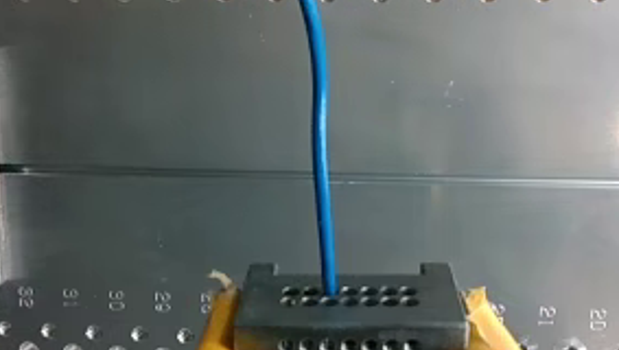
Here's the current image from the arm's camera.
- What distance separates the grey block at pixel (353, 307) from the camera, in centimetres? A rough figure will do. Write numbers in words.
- Thirteen centimetres
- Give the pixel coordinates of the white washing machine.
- White washing machine not found
